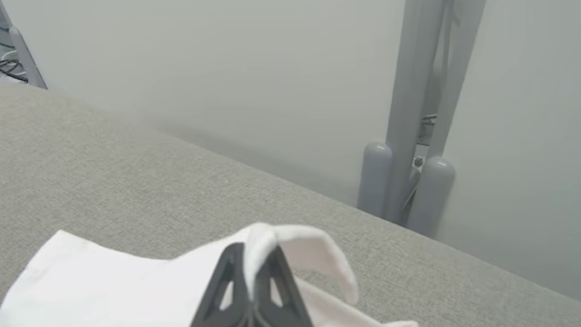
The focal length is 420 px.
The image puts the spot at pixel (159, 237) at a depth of 29 cm.
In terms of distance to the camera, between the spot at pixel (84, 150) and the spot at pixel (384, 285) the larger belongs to the spot at pixel (84, 150).
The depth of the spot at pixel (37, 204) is 33 cm.
